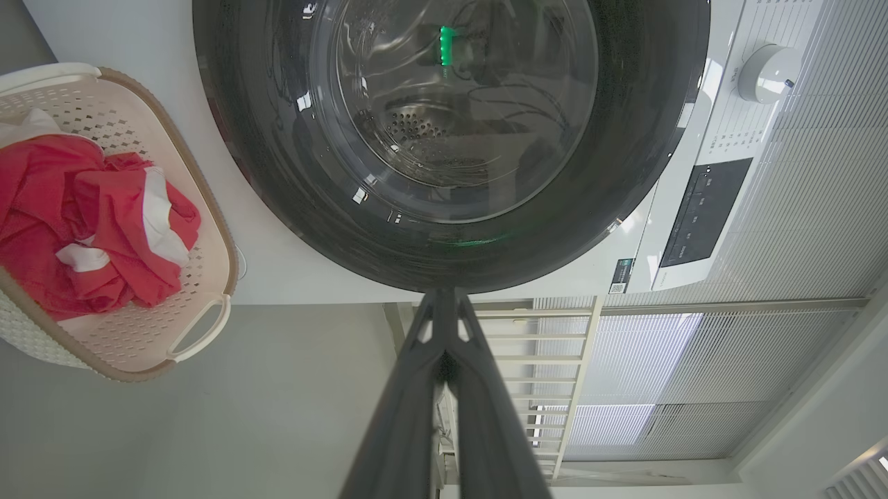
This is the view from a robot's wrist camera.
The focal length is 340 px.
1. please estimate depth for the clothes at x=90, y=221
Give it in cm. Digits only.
32.6
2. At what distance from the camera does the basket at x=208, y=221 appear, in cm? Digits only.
45.7
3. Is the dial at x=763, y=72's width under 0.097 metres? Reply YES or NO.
YES
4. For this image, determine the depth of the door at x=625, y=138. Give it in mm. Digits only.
353
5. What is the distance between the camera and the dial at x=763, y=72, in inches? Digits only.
12.9
